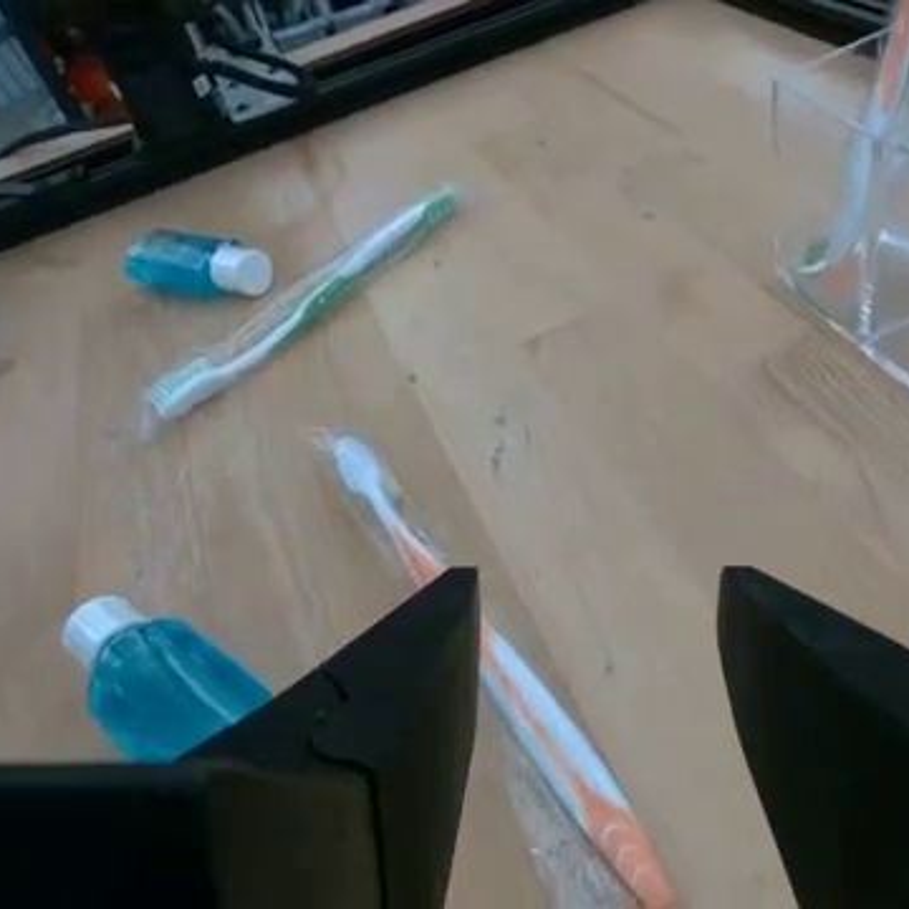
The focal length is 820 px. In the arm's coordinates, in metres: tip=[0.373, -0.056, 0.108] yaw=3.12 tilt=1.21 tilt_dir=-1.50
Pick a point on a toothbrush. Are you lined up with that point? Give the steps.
Toothbrush: pixel (321, 291)
Spot straight below the gripper: (690, 900)
Offset right in the picture ≈ -0.126 m
Offset up in the picture ≈ 0.266 m
Picture right, in the arm's axes = (cos(yaw), sin(yaw)) = (cos(3.12), sin(3.12)) = (-1.000, 0.022)
Picture up, in the arm's axes = (-sin(yaw), cos(yaw)) = (-0.022, -1.000)
Move = offset right × picture right + offset up × picture up = -0.126 × (-1.000, 0.022) + 0.266 × (-0.022, -1.000) = (0.120, -0.269) m
Target = tip + move = (0.373, -0.056) + (0.120, -0.269) = (0.493, -0.325) m
Distance to move = √(0.120² + (-0.269)²) = 0.295 m
Lined up (within 0.02 m)? 0.295 ≥ 0.02, so no
